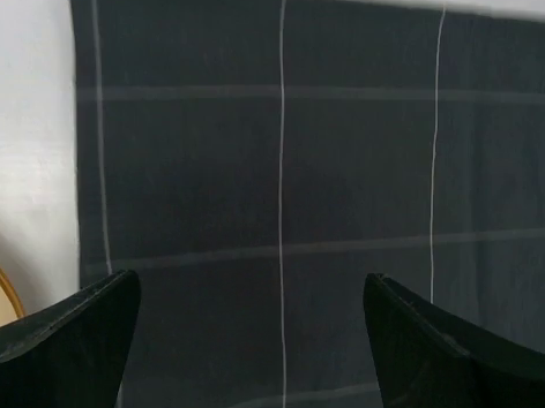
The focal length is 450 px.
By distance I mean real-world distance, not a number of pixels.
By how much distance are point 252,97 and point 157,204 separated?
7.7cm

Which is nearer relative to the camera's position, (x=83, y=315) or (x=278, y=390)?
(x=83, y=315)

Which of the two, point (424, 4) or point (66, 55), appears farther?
point (424, 4)

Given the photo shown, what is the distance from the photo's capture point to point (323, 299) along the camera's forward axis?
10.29 inches

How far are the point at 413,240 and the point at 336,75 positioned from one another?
4.28 inches

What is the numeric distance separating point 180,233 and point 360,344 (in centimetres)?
12.6

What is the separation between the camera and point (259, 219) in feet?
0.83

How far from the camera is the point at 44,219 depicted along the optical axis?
0.749 feet

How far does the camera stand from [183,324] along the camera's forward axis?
0.788 ft

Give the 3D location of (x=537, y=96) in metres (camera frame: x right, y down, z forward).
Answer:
(0.171, -0.069, 0.294)

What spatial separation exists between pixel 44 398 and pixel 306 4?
23.2 cm

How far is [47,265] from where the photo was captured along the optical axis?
0.751 feet

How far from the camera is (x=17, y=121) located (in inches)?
8.86

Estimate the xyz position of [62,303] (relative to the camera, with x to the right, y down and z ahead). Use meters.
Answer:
(-0.052, 0.025, 0.109)

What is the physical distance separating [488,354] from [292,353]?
190mm

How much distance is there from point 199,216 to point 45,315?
144 mm

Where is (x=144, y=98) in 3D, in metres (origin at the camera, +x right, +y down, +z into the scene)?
(-0.065, -0.054, 0.234)

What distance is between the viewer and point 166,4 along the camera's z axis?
23.4 cm

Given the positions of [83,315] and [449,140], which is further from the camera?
[449,140]

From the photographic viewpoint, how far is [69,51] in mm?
230

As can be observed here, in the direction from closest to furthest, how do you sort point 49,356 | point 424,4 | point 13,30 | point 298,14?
point 49,356 < point 13,30 < point 298,14 < point 424,4

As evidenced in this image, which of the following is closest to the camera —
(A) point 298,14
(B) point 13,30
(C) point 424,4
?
(B) point 13,30

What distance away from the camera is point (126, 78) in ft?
0.76
